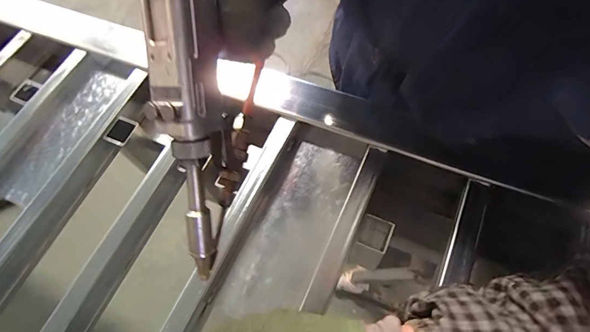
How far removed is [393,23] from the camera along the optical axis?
24.0 centimetres

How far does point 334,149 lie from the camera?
0.38m

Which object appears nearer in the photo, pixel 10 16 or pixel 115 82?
pixel 115 82

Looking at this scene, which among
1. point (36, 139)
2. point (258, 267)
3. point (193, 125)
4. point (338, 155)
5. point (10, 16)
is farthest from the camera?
point (10, 16)

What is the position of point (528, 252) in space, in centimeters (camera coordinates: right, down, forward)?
(22.5, 8.3, 34.1)

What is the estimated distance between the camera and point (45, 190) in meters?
0.38

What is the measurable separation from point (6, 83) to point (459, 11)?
1.847 feet

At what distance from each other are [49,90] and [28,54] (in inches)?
4.24

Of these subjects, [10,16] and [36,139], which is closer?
[36,139]

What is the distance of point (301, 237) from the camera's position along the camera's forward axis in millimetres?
344

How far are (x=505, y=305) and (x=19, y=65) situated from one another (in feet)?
2.06

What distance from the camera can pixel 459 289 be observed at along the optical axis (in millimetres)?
228

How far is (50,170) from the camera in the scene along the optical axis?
16.32 inches

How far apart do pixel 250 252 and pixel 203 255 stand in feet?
0.30

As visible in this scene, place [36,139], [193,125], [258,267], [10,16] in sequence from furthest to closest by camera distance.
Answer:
[10,16] → [36,139] → [258,267] → [193,125]

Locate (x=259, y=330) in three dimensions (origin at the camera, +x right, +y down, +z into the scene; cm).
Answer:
(-2.4, 11.3, 24.4)

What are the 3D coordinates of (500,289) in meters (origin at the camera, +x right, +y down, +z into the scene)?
(0.145, 0.087, 0.249)

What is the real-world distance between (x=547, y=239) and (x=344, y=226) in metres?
0.20

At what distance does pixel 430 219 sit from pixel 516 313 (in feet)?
0.46

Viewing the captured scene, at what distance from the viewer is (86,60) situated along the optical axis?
0.47 m

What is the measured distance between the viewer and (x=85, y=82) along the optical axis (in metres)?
0.46

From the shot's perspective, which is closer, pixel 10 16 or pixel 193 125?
pixel 193 125

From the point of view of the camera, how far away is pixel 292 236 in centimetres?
34.6
